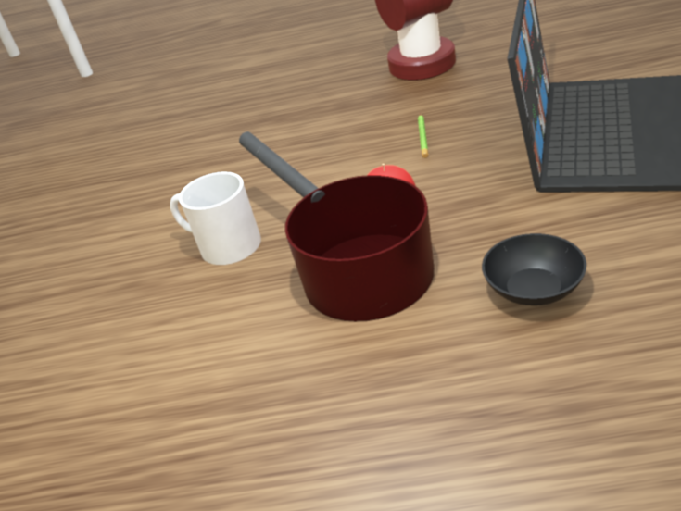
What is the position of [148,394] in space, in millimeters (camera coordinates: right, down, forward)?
(-217, 158, 786)

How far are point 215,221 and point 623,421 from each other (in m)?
0.539

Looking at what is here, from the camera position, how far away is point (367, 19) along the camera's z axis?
1.585 m

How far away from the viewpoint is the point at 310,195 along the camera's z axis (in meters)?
0.874

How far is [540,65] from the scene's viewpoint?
1.064 metres

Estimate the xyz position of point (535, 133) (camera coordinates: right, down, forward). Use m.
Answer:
(0.260, -0.163, 0.934)

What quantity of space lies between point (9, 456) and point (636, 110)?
37.49 inches

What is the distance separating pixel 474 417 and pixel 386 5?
828 mm

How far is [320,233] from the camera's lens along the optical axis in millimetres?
907

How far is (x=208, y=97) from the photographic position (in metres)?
1.412

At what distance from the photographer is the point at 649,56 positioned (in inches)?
46.81

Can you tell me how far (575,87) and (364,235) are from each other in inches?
18.32

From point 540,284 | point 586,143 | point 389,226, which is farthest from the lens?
point 586,143

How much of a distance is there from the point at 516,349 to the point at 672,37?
796 mm

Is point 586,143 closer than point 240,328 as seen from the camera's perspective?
No

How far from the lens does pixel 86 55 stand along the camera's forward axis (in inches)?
69.79

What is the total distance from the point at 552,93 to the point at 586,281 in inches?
17.57

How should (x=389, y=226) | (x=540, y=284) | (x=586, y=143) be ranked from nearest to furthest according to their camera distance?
(x=540, y=284)
(x=389, y=226)
(x=586, y=143)

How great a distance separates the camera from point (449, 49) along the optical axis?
1284mm

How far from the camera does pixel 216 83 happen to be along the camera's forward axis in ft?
4.795

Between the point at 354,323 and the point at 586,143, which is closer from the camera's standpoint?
the point at 354,323

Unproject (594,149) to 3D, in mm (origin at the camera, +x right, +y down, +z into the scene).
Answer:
(355, -148, 978)
